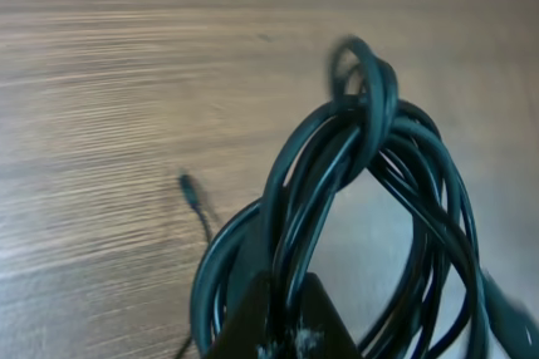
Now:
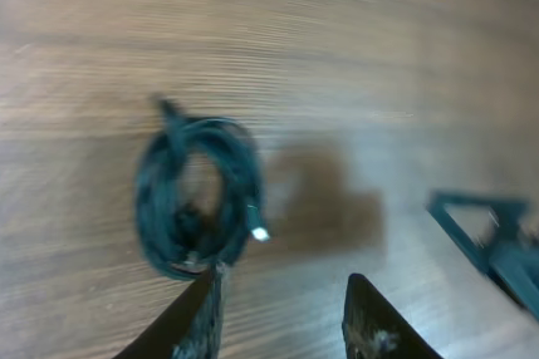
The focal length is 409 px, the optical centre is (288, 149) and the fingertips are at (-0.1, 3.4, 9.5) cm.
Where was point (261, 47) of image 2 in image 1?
[241, 136]
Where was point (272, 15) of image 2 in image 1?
[245, 99]
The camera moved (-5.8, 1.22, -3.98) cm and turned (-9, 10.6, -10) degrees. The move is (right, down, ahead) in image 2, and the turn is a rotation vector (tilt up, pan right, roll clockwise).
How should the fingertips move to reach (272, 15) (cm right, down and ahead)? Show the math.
Match in image 1: (245, 99)
Lens distortion: small
With the camera's turn undone = (245, 99) rotated by (9, -10.6, 10) degrees = (179, 15)
Shift in x = 179 - 272 = -93 px
Pixels from centre = 179 - 288 = -109 px
Depth = (focal length × move right - pixels from centre × move ahead) / shift = (409 × (-5.8) - (-109) × (-3.98)) / (-93) = (-2372.2 - 433.82) / (-93) = -2806.02 / (-93) = 30.2 cm
Right of the camera = (x - centre x) × depth / focal length = (272 - 288) × 30.2 / 409 = -1.2 cm
Down from the camera = (y - centre y) × depth / focal length = (15 - 149) × 30.2 / 409 = -9.9 cm
Offset = (right, down, depth) - fingertips = (-1.2, -9.9, 30.2) - (-0.1, 3.4, 9.5) = (-1.1, -13.3, 20.7) cm
Between the fingers? no
